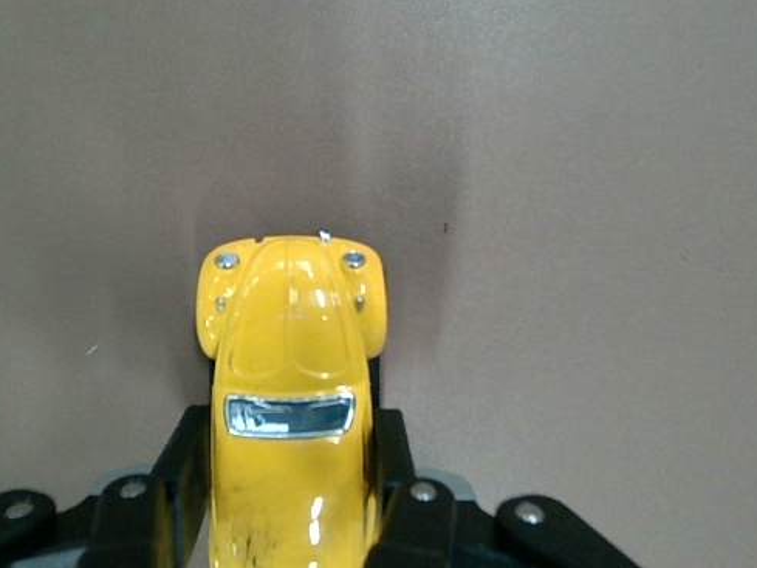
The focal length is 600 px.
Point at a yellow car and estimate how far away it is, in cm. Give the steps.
Pixel: (290, 307)
Opposite edges: (212, 412), (372, 412)
Size in the image = 372 - 212 = 160 px
Real size ≈ 3.6 cm
Depth = focal length · real size / size in the image = 600 · 3.6 / 160 = 13.5 cm
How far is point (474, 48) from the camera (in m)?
0.156
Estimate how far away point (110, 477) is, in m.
0.162
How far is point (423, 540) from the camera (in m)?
0.099
